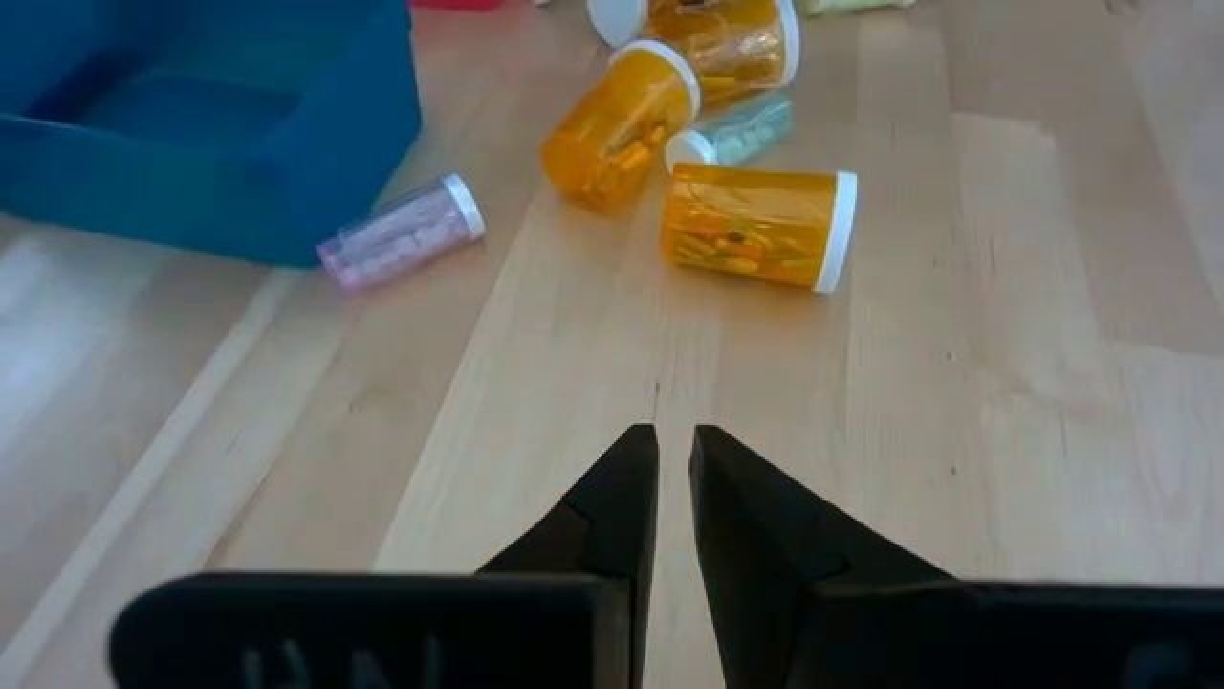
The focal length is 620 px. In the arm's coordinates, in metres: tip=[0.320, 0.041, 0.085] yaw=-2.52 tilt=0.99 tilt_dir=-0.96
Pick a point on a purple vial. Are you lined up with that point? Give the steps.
Purple vial: at (404, 230)
Spot straight below the gripper: (650, 601)
Gap right in the picture ≈ -0.094 m
Gap up in the picture ≈ 0.134 m
Picture right, in the arm's axes = (cos(yaw), sin(yaw)) = (cos(-2.52), sin(-2.52)) = (-0.813, -0.582)
Picture up, in the arm's axes = (-sin(yaw), cos(yaw)) = (0.582, -0.813)
Move = gap right × picture right + gap up × picture up = -0.094 × (-0.813, -0.582) + 0.134 × (0.582, -0.813) = (0.154, -0.054) m
Target = tip + move = (0.320, 0.041) + (0.154, -0.054) = (0.474, -0.013) m
Distance to move = √(0.154² + (-0.054)²) = 0.163 m
Lined up (within 0.02 m)? 0.163 ≥ 0.02, so no
